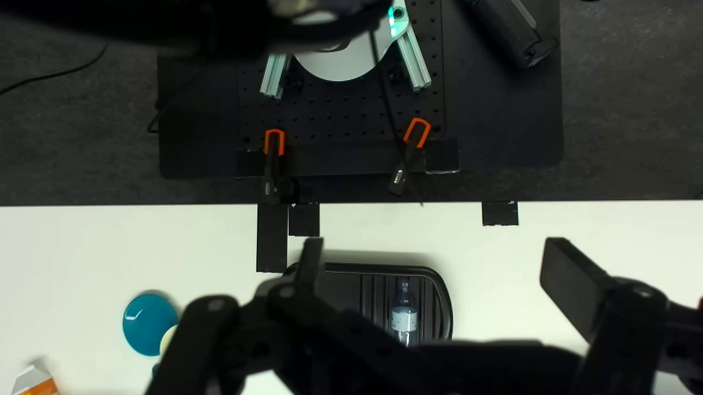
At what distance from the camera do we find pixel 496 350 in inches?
3.66

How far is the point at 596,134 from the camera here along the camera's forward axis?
4.069 ft

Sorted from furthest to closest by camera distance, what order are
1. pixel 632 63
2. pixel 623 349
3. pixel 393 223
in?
pixel 632 63
pixel 393 223
pixel 623 349

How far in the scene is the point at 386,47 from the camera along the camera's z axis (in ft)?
1.831

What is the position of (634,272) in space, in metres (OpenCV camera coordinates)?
(0.389, 0.104, 0.554)

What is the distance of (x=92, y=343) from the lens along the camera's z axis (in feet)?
2.249

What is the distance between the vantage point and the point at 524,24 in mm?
521

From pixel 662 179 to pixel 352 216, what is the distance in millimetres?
1118

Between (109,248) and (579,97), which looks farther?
(579,97)

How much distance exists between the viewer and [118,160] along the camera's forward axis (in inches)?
62.43

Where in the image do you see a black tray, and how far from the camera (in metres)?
(385, 269), 0.583 metres

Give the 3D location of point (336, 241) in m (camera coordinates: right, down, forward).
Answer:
(-0.023, 0.067, 0.621)

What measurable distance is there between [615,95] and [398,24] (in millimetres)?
1014

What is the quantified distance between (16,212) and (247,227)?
42.4cm

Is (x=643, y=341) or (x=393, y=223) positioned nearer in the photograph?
(x=643, y=341)

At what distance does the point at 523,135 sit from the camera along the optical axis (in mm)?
555

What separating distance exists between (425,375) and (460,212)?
53.3cm

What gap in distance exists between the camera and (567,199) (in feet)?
4.138
